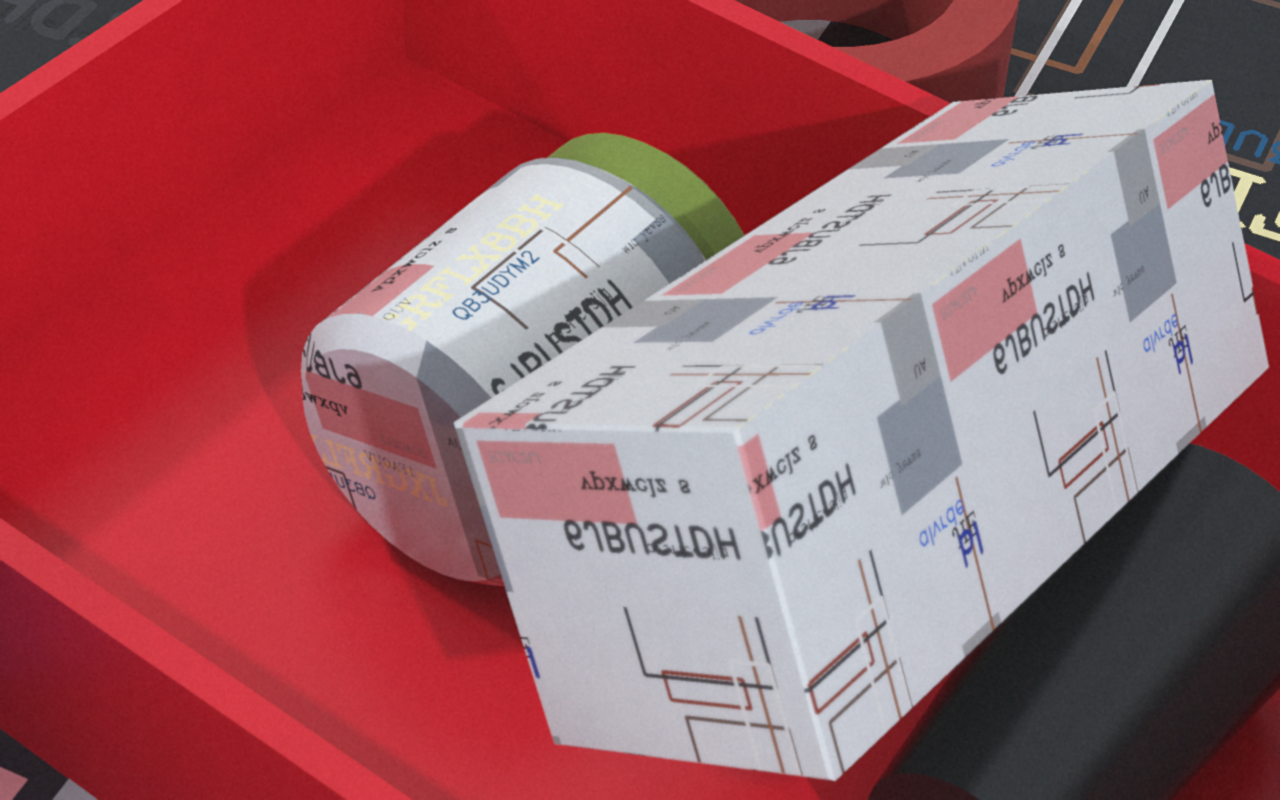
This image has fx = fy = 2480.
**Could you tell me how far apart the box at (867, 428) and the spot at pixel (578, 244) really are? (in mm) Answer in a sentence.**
The distance is about 141 millimeters.

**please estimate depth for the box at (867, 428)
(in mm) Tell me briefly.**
Maybe 473 millimeters.

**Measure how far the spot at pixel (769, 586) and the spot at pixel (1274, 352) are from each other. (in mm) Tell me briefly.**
214 millimeters or so.

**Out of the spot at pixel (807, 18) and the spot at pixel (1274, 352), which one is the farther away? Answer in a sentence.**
The farther one is the spot at pixel (807, 18).

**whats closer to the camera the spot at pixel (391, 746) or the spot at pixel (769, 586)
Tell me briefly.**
the spot at pixel (769, 586)

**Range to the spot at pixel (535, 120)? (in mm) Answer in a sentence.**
I'd estimate 746 millimeters.

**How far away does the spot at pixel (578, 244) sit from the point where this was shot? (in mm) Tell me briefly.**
Estimated at 594 millimeters.

